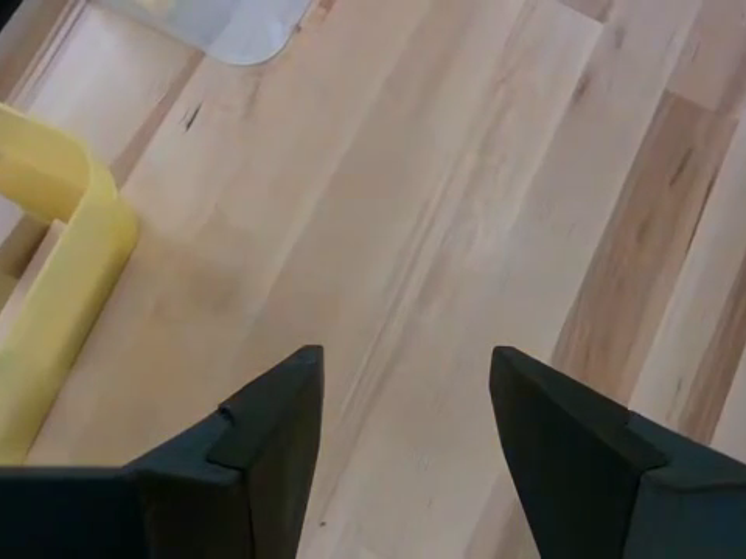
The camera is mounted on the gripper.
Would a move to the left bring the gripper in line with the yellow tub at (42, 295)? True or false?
True.
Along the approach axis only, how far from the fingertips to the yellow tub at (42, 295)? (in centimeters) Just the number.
6.8
